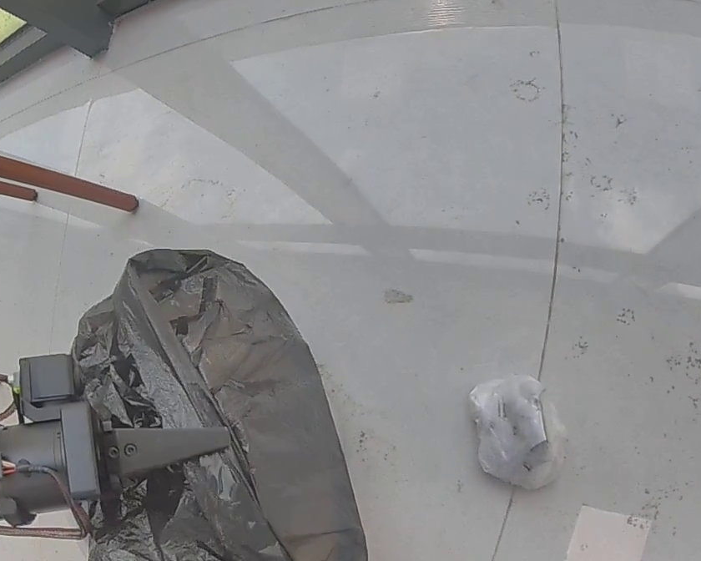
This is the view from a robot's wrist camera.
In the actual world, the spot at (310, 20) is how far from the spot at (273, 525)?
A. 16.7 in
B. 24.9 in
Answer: B.
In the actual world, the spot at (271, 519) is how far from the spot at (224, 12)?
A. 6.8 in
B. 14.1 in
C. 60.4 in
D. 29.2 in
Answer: D.
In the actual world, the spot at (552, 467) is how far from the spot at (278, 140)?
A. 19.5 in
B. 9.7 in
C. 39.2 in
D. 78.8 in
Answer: A.
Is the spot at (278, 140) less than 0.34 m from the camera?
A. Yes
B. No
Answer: B.
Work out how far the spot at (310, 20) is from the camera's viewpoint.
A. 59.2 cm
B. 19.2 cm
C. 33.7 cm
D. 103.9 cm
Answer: A.
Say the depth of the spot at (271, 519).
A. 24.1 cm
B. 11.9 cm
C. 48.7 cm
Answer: A.
